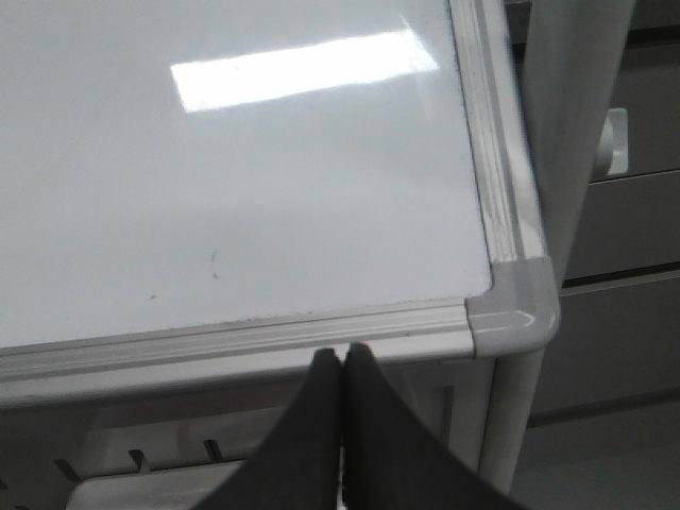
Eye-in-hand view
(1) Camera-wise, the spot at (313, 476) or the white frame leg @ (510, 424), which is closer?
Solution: The spot at (313, 476).
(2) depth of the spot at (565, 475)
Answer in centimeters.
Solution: 101.7 centimeters.
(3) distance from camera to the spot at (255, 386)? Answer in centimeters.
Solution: I'd estimate 18.4 centimeters.
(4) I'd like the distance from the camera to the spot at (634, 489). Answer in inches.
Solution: Close to 39.8 inches.
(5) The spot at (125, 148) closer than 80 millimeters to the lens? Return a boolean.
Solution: false
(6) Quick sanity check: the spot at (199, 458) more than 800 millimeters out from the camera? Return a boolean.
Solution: false
